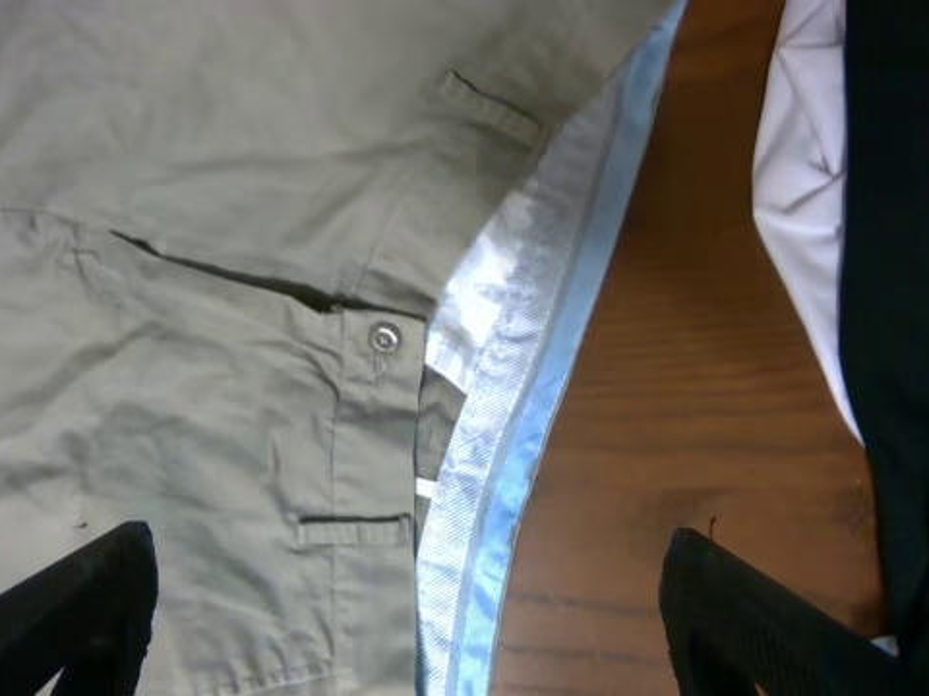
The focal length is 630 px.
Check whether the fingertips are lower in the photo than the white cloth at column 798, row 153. Yes
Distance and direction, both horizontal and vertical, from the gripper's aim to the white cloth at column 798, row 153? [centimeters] Right by 16.1 centimetres; up by 3.6 centimetres
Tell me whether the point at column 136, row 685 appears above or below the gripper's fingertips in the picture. Below
